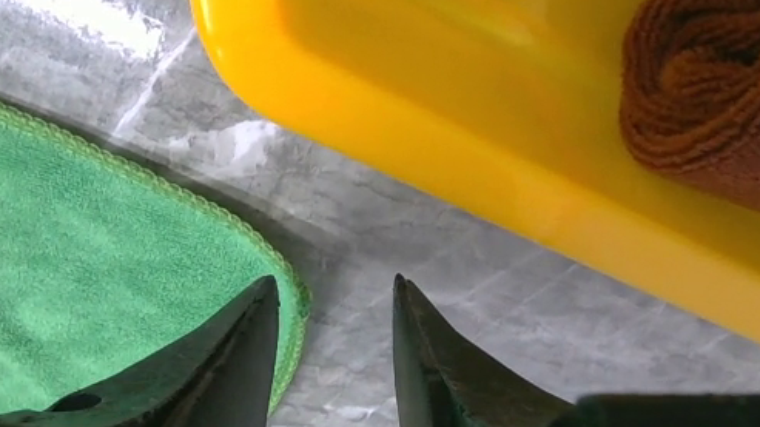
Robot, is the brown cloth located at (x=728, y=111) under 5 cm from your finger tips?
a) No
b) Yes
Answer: a
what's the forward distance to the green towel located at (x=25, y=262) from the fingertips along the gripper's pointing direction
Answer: 2.3 cm
